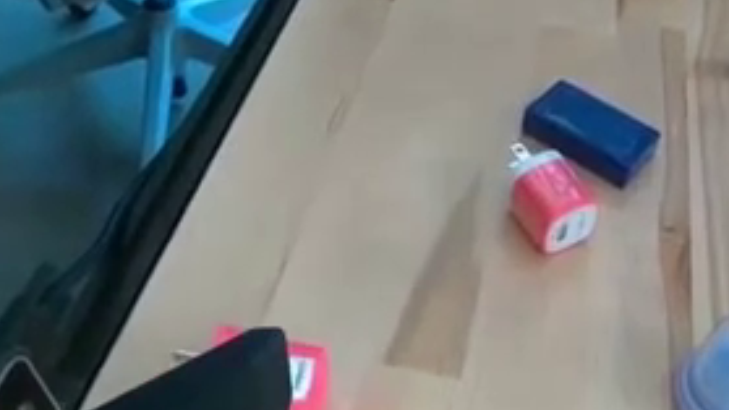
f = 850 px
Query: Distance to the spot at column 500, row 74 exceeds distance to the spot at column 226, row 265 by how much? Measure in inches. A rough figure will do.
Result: ~4 in
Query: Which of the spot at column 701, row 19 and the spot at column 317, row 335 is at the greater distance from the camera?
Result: The spot at column 701, row 19
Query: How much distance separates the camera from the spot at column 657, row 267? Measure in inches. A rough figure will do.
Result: ~15 in
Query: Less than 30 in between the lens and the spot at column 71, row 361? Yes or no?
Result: Yes
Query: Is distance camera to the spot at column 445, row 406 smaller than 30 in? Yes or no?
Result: Yes
